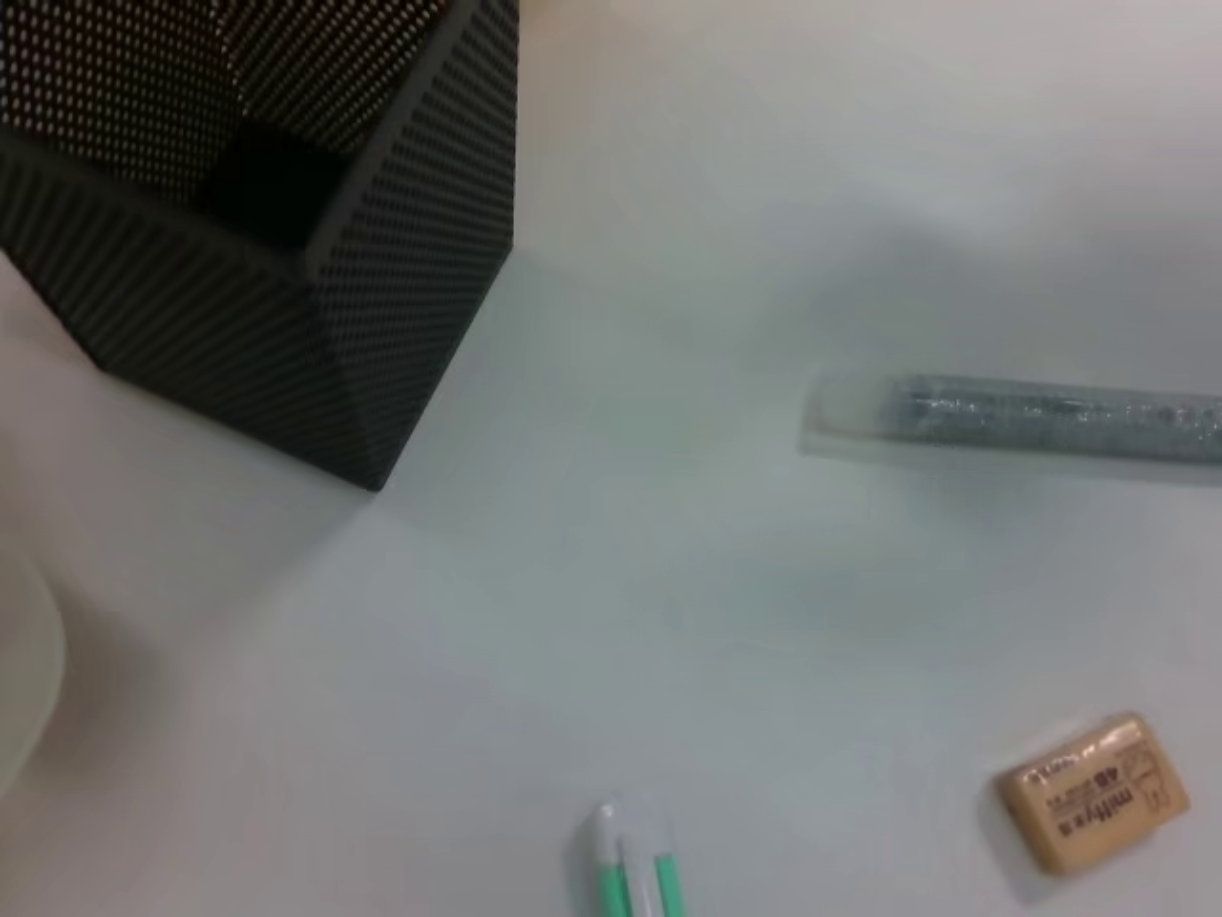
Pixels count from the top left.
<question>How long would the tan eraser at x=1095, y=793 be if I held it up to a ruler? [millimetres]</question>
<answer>Roughly 34 millimetres.</answer>
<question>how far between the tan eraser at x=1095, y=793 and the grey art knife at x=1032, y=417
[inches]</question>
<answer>3.2 inches or so.</answer>
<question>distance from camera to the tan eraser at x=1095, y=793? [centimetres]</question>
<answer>The camera is 23.8 centimetres from the tan eraser at x=1095, y=793.</answer>
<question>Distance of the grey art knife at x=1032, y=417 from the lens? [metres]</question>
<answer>Maybe 0.264 metres.</answer>
